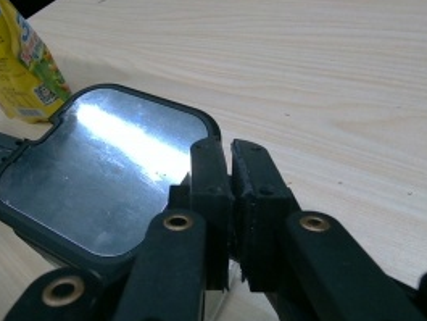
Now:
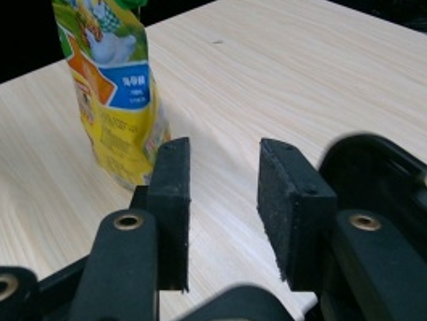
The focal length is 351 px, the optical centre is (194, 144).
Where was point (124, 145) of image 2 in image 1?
[3, 63]
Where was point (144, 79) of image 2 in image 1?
out of view
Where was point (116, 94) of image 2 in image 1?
out of view
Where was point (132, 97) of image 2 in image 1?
out of view
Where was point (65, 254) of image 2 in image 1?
out of view
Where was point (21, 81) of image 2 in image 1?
out of view
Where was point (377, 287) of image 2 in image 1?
on the gripper
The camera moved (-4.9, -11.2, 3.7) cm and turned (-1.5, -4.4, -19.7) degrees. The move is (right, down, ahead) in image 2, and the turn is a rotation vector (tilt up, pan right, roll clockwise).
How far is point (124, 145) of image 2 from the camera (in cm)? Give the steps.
In image 1: (3, 63)
Lens distortion: small
Without the rotation = (3, 63) rotated by (1.5, 4.4, 19.7) degrees = (73, 3)
Disparity in y = 3 − 145 = -142 px
Pixels from centre = 3 − 144 = -141 px
Depth = (focal length × move down − pixels from centre × move ahead) / disparity = (351 × (-11.2) − (-141) × 3.7) / (-142) = (-3931.2 − (-521.7)) / (-142) = -3409.5 / (-142) = 24.0 cm
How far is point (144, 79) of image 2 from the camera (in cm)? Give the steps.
In image 1: out of view, so can't triangulate
Depth ≈ 20.1 cm
